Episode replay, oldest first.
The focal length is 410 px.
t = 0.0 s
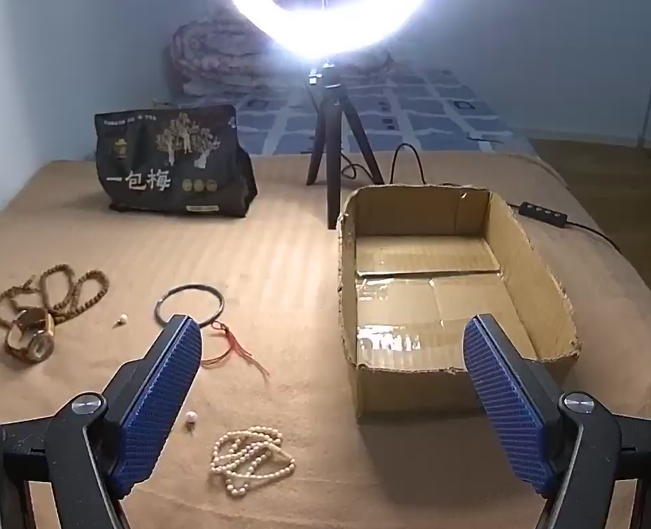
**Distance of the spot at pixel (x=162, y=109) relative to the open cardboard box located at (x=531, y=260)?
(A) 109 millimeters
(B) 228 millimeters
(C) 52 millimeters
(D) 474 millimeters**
(D) 474 millimeters

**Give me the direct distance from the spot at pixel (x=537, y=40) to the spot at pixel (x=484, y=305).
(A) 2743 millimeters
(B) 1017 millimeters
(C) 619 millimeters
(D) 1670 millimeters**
(D) 1670 millimeters

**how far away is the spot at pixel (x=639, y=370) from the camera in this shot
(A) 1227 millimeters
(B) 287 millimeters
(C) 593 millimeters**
(B) 287 millimeters

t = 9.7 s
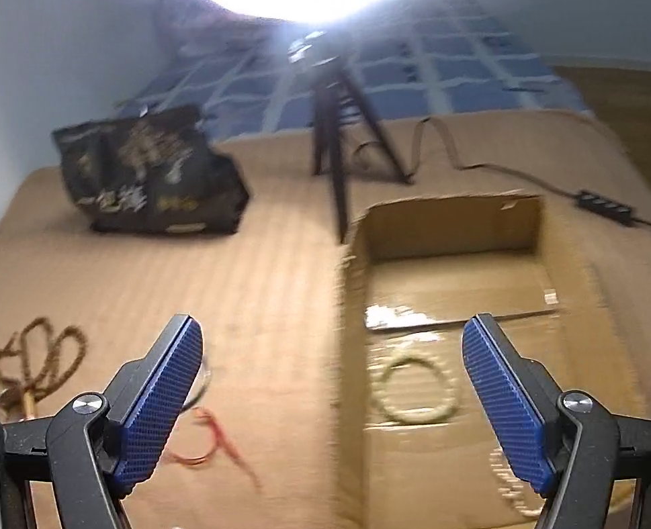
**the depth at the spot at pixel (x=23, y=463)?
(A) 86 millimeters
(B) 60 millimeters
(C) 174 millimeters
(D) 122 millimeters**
(B) 60 millimeters

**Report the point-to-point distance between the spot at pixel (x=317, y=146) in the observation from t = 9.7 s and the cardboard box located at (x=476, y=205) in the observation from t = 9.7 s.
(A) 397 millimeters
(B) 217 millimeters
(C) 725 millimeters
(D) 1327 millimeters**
(B) 217 millimeters

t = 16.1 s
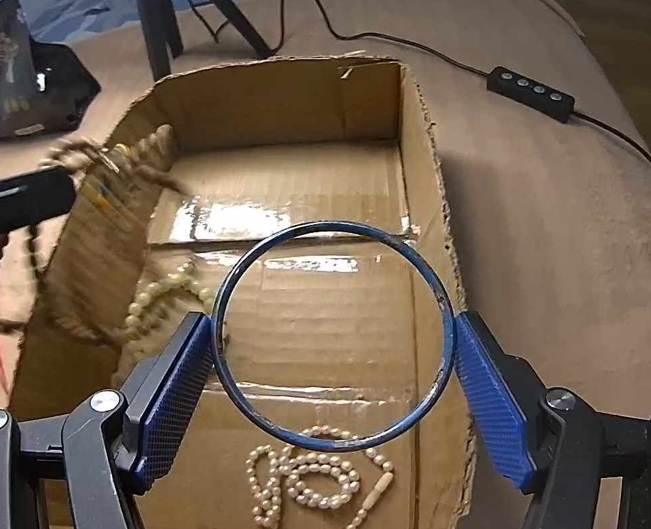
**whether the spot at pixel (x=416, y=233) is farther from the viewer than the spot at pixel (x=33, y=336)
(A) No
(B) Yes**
(B) Yes

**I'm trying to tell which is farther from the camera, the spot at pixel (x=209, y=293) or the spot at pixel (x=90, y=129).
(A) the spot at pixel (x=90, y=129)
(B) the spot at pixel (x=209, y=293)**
(A) the spot at pixel (x=90, y=129)

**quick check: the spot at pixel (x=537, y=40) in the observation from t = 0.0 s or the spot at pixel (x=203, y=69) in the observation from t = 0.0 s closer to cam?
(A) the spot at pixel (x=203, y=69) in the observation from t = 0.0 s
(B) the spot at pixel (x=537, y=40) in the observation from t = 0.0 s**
(A) the spot at pixel (x=203, y=69) in the observation from t = 0.0 s

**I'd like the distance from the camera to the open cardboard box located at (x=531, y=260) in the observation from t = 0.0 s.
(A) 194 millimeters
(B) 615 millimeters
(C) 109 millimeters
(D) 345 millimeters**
(D) 345 millimeters

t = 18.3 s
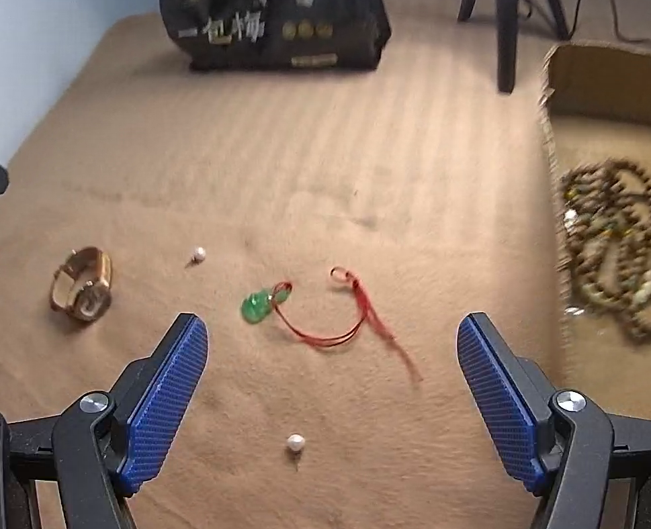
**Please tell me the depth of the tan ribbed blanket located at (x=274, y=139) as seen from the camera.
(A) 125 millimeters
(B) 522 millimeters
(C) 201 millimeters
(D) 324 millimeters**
(D) 324 millimeters

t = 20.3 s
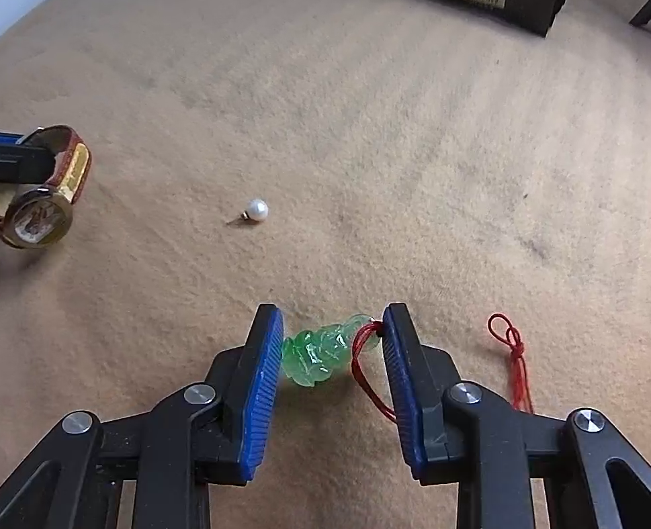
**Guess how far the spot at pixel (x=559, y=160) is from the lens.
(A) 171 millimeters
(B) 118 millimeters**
(A) 171 millimeters

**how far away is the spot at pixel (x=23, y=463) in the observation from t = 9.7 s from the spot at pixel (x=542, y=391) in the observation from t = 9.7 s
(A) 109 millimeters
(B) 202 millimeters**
(A) 109 millimeters

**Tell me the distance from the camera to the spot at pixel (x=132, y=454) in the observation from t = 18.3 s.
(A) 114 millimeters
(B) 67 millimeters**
(B) 67 millimeters

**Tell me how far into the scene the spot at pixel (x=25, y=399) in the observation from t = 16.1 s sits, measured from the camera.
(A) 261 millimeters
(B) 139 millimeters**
(B) 139 millimeters

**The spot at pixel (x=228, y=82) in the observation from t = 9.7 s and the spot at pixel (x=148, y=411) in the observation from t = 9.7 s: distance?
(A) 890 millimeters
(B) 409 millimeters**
(A) 890 millimeters

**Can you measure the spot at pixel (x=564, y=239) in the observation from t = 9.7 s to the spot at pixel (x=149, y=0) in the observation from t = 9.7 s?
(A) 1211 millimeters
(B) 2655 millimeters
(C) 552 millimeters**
(A) 1211 millimeters

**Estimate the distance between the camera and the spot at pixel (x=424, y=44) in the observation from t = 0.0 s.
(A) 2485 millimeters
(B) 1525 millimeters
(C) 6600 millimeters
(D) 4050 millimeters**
(B) 1525 millimeters

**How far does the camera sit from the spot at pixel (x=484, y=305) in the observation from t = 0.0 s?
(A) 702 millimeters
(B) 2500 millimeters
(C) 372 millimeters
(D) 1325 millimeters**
(C) 372 millimeters

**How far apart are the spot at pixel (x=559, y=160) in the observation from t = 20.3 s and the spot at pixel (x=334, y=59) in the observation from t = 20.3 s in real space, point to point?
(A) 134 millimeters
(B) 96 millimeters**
(A) 134 millimeters

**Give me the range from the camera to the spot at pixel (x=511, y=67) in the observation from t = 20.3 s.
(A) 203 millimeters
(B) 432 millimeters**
(A) 203 millimeters

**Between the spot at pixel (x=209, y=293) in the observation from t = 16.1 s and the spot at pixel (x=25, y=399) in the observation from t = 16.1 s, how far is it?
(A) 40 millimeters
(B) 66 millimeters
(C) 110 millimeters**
(C) 110 millimeters

